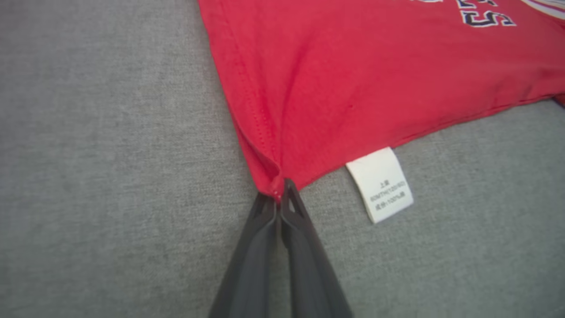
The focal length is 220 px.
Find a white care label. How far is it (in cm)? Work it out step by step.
Location: (380, 184)
Edges: (368, 154), (395, 214)
Size in the image = √((395 - 368)² + (214 - 154)²) = 66 px
Real size ≈ 3.1 cm
Distance from the camera = focal length × real size / size in the image = 220 × 3.1 / 66 = 10.3 cm
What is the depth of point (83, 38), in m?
0.113
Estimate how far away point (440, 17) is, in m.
0.153
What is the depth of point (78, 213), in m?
0.080
